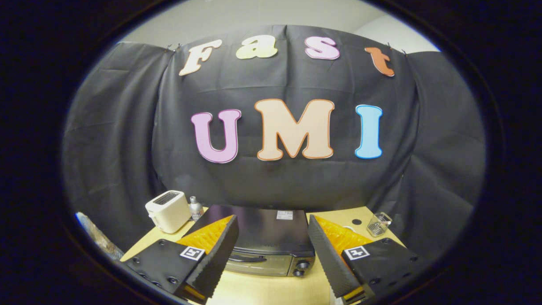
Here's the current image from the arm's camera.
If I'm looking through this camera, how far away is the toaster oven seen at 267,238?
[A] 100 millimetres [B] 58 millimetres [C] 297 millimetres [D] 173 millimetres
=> [C]
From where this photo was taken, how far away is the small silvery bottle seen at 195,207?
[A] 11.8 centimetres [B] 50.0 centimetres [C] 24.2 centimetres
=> [B]
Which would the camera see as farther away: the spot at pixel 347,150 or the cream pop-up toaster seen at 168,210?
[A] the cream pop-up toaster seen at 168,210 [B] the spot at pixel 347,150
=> [B]
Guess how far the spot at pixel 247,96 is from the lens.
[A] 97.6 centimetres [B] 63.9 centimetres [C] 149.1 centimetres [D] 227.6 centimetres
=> [B]
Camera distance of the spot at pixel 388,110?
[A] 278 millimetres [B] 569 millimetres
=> [B]
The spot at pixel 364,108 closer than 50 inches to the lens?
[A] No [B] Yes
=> [B]
